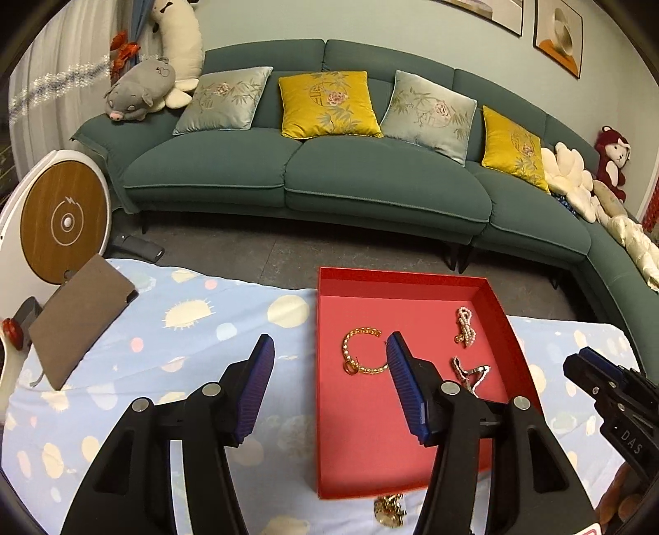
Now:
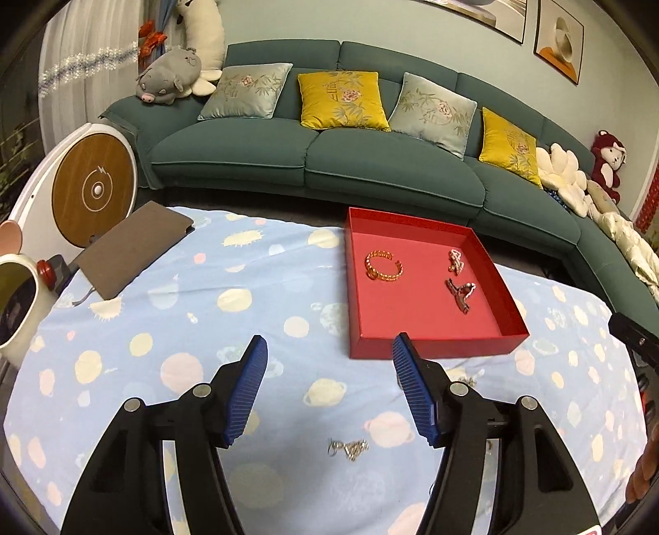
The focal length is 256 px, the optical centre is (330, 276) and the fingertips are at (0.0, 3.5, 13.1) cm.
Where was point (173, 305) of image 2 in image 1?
[114, 406]
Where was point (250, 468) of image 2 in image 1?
out of view
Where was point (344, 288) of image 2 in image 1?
[312, 391]
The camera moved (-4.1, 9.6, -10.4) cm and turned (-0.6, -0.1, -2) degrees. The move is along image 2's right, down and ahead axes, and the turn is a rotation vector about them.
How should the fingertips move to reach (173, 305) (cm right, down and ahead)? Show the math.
In image 1: (114, 406)
Lens distortion: too large to triangulate
Depth ≈ 28.1 cm
Right of the camera ≈ -20.2 cm
Down from the camera ≈ 3.7 cm
From the fingertips = (right, down, depth) − fingertips = (-20.2, 3.7, 28.1) − (0.0, 3.5, 13.1) = (-20.2, 0.2, 15.0) cm
Between the fingers? no
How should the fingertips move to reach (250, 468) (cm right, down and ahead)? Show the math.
In image 1: out of view, so can't triangulate
Depth ≈ 17.2 cm
Right of the camera ≈ -7.2 cm
Down from the camera ≈ 17.2 cm
From the fingertips = (right, down, depth) − fingertips = (-7.2, 17.2, 17.2) − (0.0, 3.5, 13.1) = (-7.2, 13.7, 4.1) cm
Between the fingers? no
